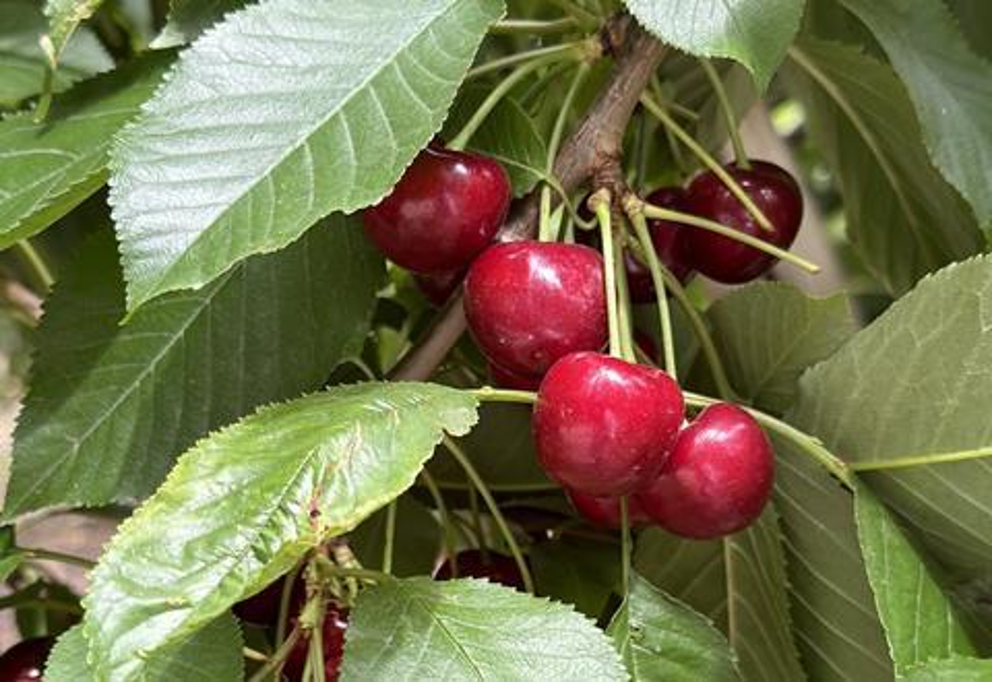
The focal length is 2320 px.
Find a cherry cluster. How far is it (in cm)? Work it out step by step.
Location: (571, 333)
Edge pixels: (422, 156), (761, 507)
Size in pixels = sqrt((761 - 422)^2 + (507 - 156)^2) = 488 px
Real size: about 8.0 cm
Distance from the camera = focal length * real size / size in pixels = 2320 * 8.0 / 488 = 38.0 cm
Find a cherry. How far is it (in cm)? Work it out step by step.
Location: (604, 422)
Edge pixels: (536, 439), (683, 406)
Size in pixels = sqrt((683 - 536)^2 + (439 - 406)^2) = 151 px
Real size: about 2.4 cm
Distance from the camera = focal length * real size / size in pixels = 2320 * 2.4 / 151 = 36.9 cm
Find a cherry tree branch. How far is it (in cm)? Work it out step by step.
Location: (569, 170)
Edge pixels: (412, 377), (656, 42)
Size in pixels = sqrt((656 - 412)^2 + (377 - 42)^2) = 414 px
Real size: about 7.5 cm
Distance from the camera = focal length * real size / size in pixels = 2320 * 7.5 / 414 = 42.0 cm
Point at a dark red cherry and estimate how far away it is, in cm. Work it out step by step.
Location: (441, 211)
Edge pixels: (379, 249), (503, 170)
Size in pixels = sqrt((503 - 379)^2 + (249 - 170)^2) = 147 px
Real size: about 2.4 cm
Distance from the camera = focal length * real size / size in pixels = 2320 * 2.4 / 147 = 37.9 cm
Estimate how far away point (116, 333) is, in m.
0.41
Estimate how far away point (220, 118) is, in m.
0.37
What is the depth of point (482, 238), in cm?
39.2
